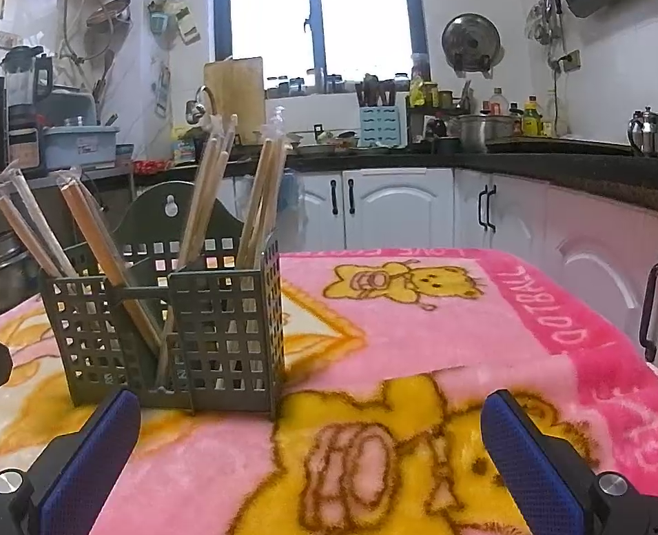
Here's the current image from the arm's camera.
1. Of the two, the spot at pixel (474, 223) and the spot at pixel (428, 464), which is closest to the camera?
A. the spot at pixel (428, 464)
B. the spot at pixel (474, 223)
A
2. Which of the spot at pixel (198, 113) and the spot at pixel (51, 496) is at the front, depth-wise?
A. the spot at pixel (198, 113)
B. the spot at pixel (51, 496)
B
3. Find the difference in distance from the camera, the spot at pixel (167, 51) versus the spot at pixel (412, 231).
A. 0.2 m
B. 0.1 m
C. 0.4 m
C
